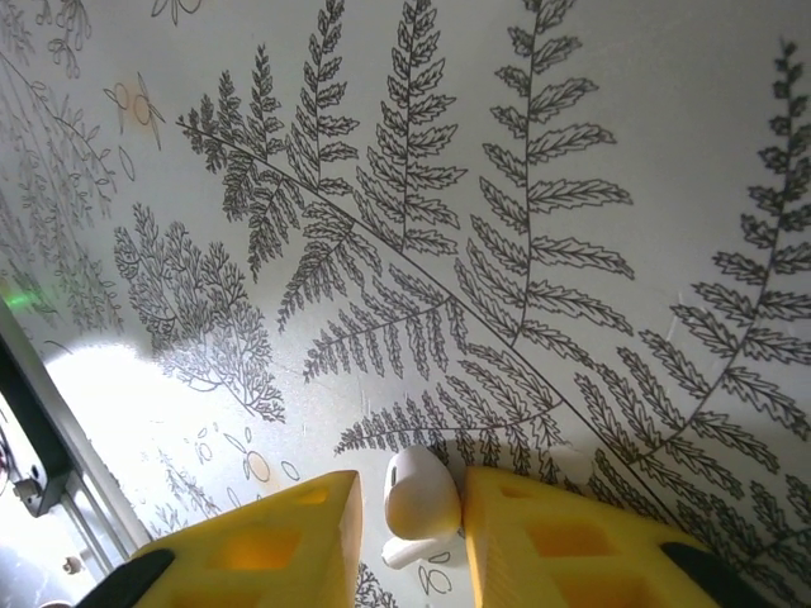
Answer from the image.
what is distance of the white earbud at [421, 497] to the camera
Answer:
Looks like 8.8 cm.
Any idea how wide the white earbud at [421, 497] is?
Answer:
Maybe 1.3 cm.
